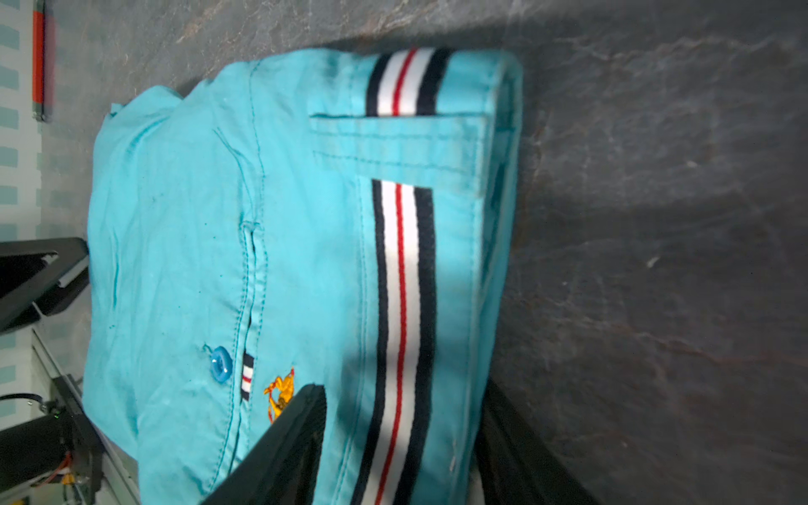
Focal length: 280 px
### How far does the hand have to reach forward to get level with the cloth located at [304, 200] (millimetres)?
Roughly 35mm.

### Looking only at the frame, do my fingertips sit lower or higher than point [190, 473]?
In the frame, the fingertips appear higher than point [190, 473].

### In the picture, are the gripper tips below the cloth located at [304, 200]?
Yes.

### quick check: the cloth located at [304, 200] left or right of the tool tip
The answer is left.

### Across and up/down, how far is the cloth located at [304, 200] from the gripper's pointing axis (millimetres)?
Go 35mm left and 56mm up.

